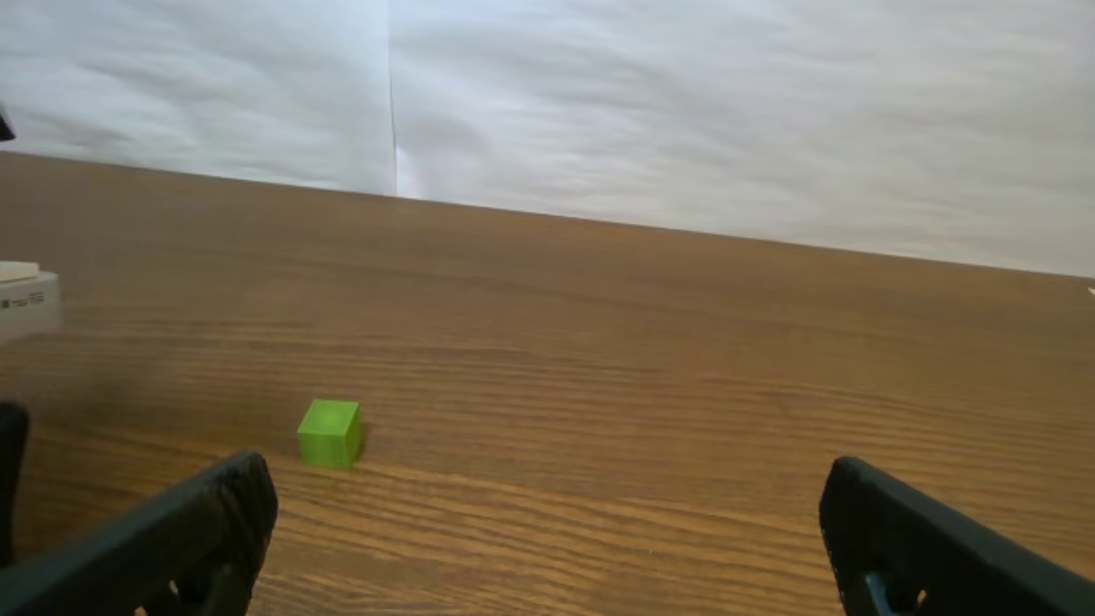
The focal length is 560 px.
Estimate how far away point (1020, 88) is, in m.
0.512
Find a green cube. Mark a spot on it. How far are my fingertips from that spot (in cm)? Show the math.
Where the fingertips would meet: pixel (546, 486), depth ~ 9.9 cm
Green cube: pixel (331, 433), depth ~ 30.5 cm
Ahead = object depth - fingertip depth = 30.5 - 9.9 = 20.6 cm
Right of the fingertips ~ -11.7 cm
Down from the fingertips ~ 3.5 cm
Distance = sqrt(ahead**2 + right**2 + down**2) = sqrt(20.6**2 + (-11.7)**2 + 3.5**2) = 23.9 cm
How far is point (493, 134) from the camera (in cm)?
59.4
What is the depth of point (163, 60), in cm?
59.2
